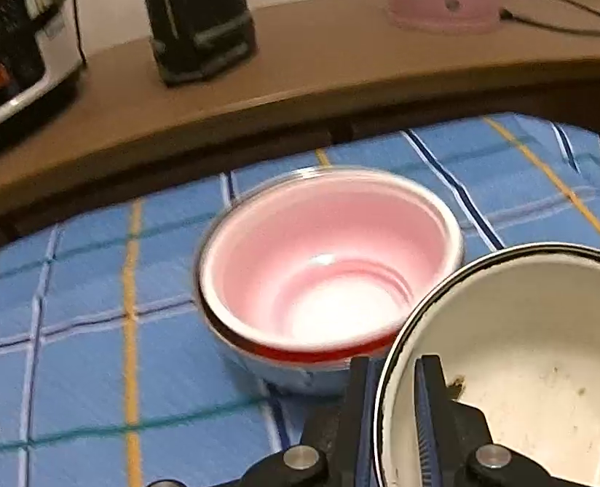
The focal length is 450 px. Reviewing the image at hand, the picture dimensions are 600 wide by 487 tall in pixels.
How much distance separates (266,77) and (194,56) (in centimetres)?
7.6

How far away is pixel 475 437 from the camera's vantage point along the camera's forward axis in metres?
0.081

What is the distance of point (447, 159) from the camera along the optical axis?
0.342 meters

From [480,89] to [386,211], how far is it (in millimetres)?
241

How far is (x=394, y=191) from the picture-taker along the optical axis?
226 mm

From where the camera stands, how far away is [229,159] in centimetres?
39.2

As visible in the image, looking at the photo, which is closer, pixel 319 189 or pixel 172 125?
pixel 319 189

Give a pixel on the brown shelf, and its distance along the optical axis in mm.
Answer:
[312, 59], 426 mm

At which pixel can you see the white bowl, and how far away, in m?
[560, 408], 0.125 m

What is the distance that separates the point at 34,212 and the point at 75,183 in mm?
61

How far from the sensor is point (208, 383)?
23.1 cm

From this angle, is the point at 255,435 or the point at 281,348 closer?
the point at 281,348

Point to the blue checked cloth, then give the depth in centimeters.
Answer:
(79, 335), 26.6 centimeters

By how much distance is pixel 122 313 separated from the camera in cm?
27.5

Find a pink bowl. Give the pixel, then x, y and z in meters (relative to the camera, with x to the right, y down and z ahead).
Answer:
(330, 277), at (0.017, 0.019, 0.249)

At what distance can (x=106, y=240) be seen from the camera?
33.2 centimetres

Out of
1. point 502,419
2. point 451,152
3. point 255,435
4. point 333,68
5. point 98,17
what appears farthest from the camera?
point 98,17

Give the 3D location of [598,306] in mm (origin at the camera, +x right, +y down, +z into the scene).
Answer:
(93, 20, 118)

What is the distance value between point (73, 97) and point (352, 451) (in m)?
0.541

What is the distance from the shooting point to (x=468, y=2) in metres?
0.427

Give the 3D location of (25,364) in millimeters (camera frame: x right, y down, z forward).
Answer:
(-191, 78, 256)
